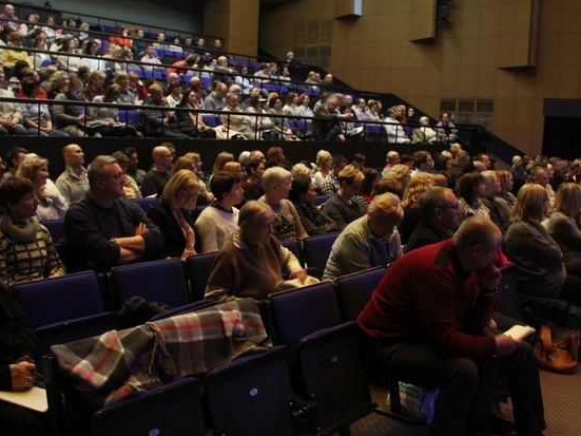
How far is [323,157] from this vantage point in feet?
23.3

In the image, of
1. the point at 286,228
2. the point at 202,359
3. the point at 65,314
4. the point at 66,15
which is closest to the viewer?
the point at 202,359

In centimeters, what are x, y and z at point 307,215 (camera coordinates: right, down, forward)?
(13, -2, 495)

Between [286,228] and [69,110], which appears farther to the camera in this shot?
[69,110]

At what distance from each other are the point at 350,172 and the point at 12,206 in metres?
2.52

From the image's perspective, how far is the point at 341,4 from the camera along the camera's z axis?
687 inches

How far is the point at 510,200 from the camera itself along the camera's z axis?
6091 mm

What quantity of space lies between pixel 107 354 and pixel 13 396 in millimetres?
413

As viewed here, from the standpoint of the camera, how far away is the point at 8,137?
5931 millimetres

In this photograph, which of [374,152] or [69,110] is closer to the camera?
[69,110]

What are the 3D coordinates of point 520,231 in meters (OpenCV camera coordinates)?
(1.48, 0.09, 4.11)

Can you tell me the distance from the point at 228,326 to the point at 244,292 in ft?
2.32

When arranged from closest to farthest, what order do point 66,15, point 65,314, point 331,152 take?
point 65,314, point 331,152, point 66,15

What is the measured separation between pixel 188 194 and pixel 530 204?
7.12 feet

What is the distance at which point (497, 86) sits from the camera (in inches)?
586

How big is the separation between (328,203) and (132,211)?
5.92 ft

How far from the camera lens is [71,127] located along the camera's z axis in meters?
6.70

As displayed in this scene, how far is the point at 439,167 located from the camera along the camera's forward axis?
10006mm

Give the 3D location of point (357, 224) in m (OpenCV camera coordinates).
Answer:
(0.38, 0.04, 3.63)

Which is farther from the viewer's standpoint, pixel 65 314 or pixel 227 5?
pixel 227 5

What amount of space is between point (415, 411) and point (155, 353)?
1281mm

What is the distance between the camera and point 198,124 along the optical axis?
26.4ft

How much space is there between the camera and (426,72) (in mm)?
16024
